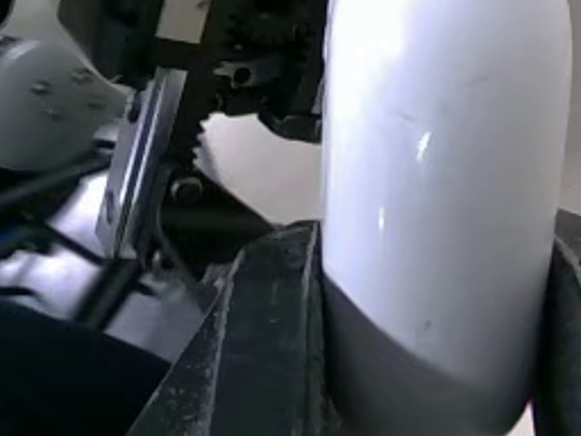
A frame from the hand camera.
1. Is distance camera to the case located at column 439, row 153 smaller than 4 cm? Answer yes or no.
no
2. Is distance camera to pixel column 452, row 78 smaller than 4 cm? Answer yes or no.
no
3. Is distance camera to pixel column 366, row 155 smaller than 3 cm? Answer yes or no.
no
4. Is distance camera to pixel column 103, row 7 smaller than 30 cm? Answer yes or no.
yes
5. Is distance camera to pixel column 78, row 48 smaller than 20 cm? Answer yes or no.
yes
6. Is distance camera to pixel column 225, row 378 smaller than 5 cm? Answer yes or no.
no
